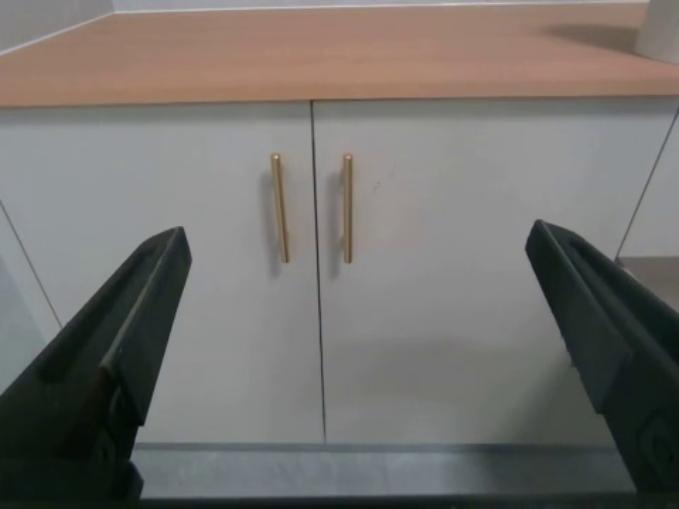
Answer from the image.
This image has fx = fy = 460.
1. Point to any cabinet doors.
(309, 269)
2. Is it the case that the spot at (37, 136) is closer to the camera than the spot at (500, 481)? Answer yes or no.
yes
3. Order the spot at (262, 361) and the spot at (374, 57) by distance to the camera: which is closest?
The spot at (374, 57) is in front.
